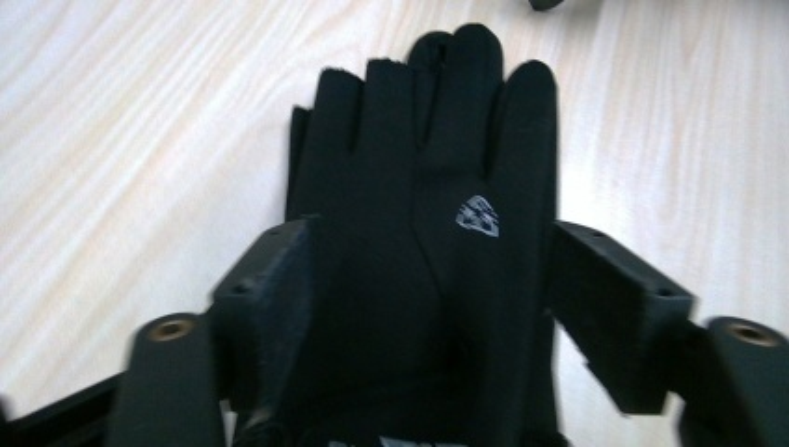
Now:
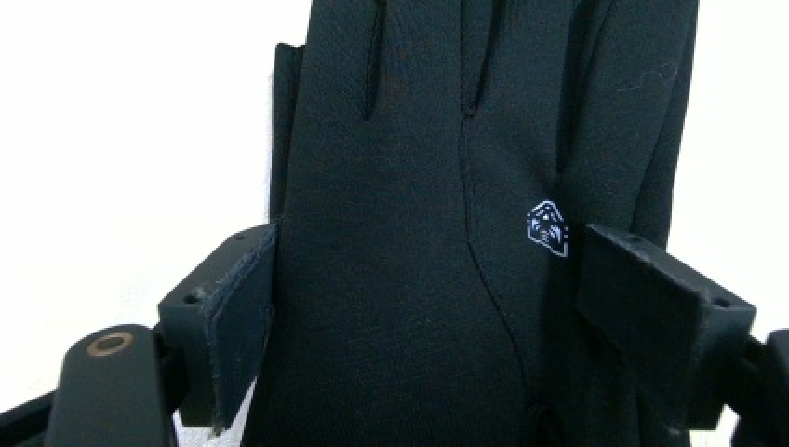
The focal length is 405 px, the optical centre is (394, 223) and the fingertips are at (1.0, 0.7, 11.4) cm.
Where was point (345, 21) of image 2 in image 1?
[338, 94]
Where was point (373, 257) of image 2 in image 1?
[348, 238]
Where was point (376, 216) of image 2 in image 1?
[353, 212]
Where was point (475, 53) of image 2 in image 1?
[422, 112]
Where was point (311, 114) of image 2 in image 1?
[314, 147]
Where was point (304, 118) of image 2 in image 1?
[307, 151]
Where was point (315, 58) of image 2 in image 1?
[318, 115]
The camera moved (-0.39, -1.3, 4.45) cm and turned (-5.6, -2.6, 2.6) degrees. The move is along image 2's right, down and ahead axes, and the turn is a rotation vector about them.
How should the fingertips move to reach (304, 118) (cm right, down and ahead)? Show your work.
Match in image 1: (307, 151)
Lens distortion: small
Corrected for the turn = (307, 151) rotated by (5.6, 2.6, -2.6) degrees = (320, 114)
Parallax in x = 320 - 304 = 16 px
Pixels from centre = 320 - 394 = -74 px
Depth = (focal length * move right - pixels from centre * move ahead) / parallax = (405 * (-0.39) - (-74) * 4.45) / 16 = (-157.95 - (-329.3)) / 16 = 171.35 / 16 = 10.7 cm
Right of the camera = (x - centre x) * depth / focal length = (304 - 394) * 10.7 / 405 = -2.4 cm
Down from the camera = (y - centre y) * depth / focal length = (118 - 223) * 10.7 / 405 = -2.8 cm
Offset = (right, down, depth) - fingertips = (-2.4, -2.8, 10.7) - (1.0, 0.7, 11.4) = (-3.4, -3.5, -0.7) cm
Between the fingers? no
